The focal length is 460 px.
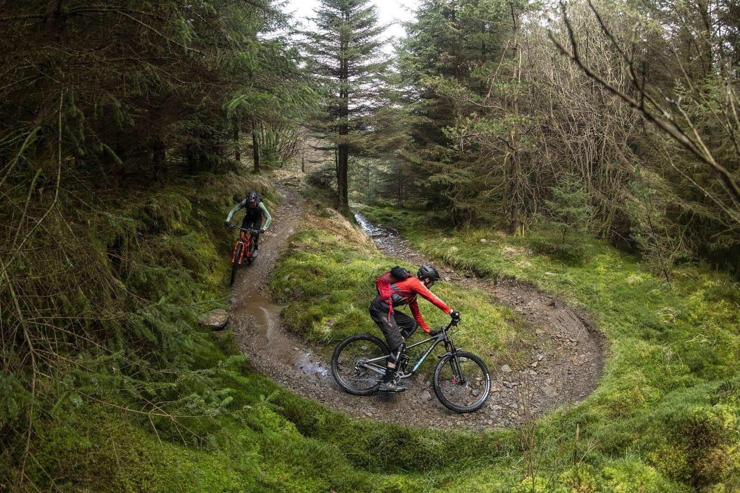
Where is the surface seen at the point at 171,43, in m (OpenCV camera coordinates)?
(-2.52, -2.59, 6.25)

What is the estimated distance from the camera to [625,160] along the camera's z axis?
46.7 feet

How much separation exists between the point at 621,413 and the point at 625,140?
10.6m

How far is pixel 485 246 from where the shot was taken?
1653cm

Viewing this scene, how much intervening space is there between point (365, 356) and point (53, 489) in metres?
5.63

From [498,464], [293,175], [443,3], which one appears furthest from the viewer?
[293,175]

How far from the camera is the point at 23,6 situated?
4.83 meters

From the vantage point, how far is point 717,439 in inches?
217

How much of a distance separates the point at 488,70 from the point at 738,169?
9306 mm

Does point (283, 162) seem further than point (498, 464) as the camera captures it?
Yes

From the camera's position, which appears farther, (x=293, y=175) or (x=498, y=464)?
(x=293, y=175)

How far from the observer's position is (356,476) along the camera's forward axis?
602 cm

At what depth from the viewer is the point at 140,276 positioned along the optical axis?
186 inches

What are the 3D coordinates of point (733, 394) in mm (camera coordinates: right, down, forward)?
(5250, 2128, 6239)

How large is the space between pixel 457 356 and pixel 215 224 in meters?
7.62

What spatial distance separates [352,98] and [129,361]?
16916 mm

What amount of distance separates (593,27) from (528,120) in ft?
11.7

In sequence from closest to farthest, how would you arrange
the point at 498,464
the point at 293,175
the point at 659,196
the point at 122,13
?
the point at 122,13, the point at 498,464, the point at 659,196, the point at 293,175

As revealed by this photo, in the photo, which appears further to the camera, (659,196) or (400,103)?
(400,103)

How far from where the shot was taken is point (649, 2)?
1310cm

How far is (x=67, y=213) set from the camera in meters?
4.36

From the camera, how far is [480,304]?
11.4 m

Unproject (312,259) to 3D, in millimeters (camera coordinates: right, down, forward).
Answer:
(-1488, 342, 12398)
